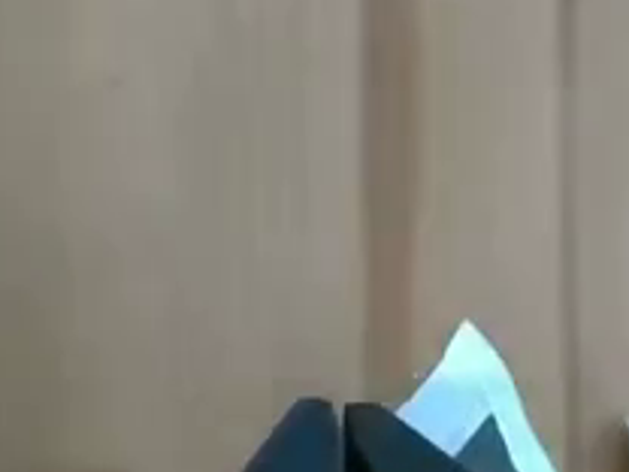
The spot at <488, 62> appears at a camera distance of 7 in.
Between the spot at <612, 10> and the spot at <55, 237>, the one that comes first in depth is the spot at <55, 237>.
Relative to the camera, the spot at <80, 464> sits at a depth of 6 in.
